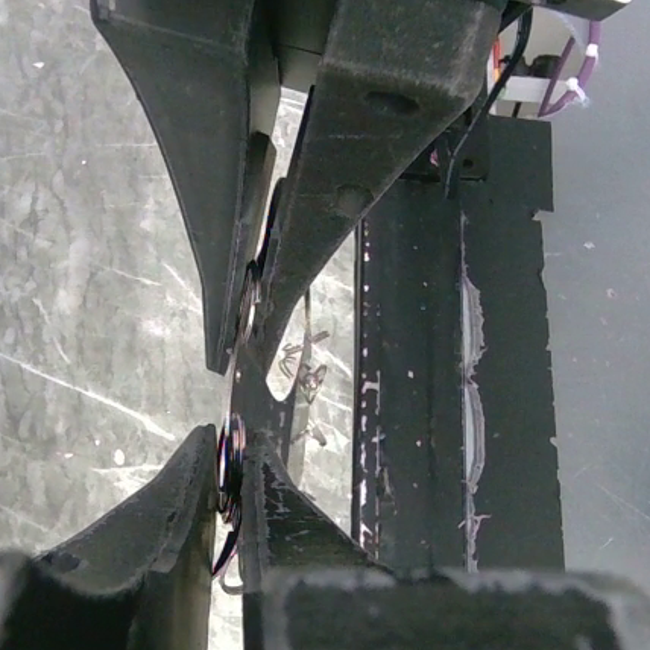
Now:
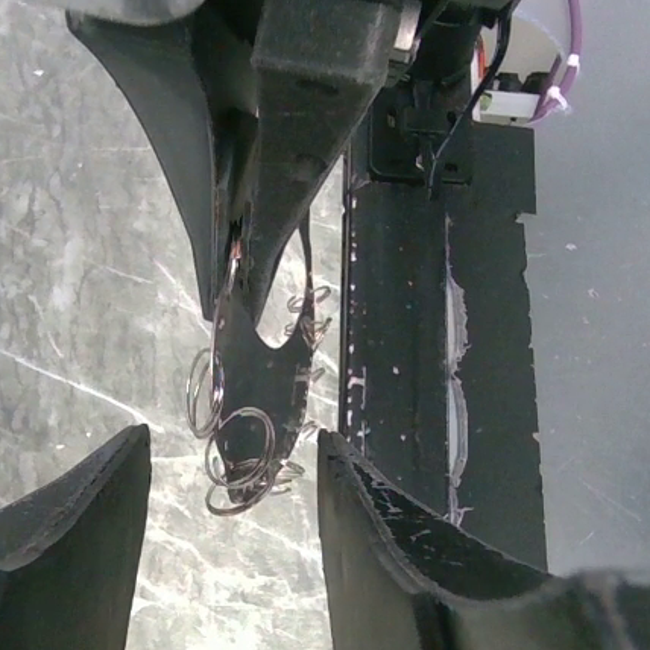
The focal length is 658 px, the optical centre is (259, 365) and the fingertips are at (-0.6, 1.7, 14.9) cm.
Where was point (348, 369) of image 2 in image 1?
[362, 373]
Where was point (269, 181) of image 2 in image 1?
[303, 216]
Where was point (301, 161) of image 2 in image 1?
[344, 193]
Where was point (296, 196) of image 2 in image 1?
[332, 234]
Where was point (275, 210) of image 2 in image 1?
[306, 249]
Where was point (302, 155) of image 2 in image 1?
[348, 186]
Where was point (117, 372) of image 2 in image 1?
[126, 378]
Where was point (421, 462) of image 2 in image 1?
[437, 468]
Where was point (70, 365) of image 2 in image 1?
[78, 371]
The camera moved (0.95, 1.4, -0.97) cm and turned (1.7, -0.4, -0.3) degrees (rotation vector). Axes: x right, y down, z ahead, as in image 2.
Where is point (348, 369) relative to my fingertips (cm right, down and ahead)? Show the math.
Same point in image 1: (362, 373)
Lens distortion: small
Without the rotation = (362, 373) rotated by (-1.7, 0.4, 0.3) degrees = (367, 393)
Parallax in y = 393 - 369 = 24 px
Pixels from centre = 393 - 365 = 28 px
Depth = (focal length · move down - pixels from centre · move ahead) / parallax = (658 · 1.4 - 28 · (-0.97)) / 24 = (921.2 - (-27.16)) / 24 = 948.36 / 24 = 39.5 cm
Right of the camera = (x - centre x) · depth / focal length = (348 - 259) · 39.5 / 658 = 5.3 cm
Down from the camera = (y - centre y) · depth / focal length = (369 - 365) · 39.5 / 658 = 0.2 cm
From the fingertips = (right, down, depth) - fingertips = (5.3, 0.2, 39.5) - (-0.6, 1.7, 14.9) = (5.9, -1.5, 24.6) cm
Between the fingers? no
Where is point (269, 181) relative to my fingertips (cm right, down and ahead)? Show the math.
Same point in image 1: (303, 216)
Lens distortion: small
Without the rotation = (303, 216) rotated by (-1.7, 0.4, 0.3) degrees = (308, 237)
Parallax in y = 237 - 181 = 56 px
Pixels from centre = 237 - 365 = -128 px
Depth = (focal length · move down - pixels from centre · move ahead) / parallax = (658 · 1.4 - (-128) · (-0.97)) / 56 = (921.2 - 124.16) / 56 = 797.04 / 56 = 14.2 cm
Right of the camera = (x - centre x) · depth / focal length = (269 - 259) · 14.2 / 658 = 0.2 cm
Down from the camera = (y - centre y) · depth / focal length = (181 - 365) · 14.2 / 658 = -4.0 cm
From the fingertips = (right, down, depth) - fingertips = (0.2, -4.0, 14.2) - (-0.6, 1.7, 14.9) = (0.8, -5.7, -0.7) cm
Between the fingers? no
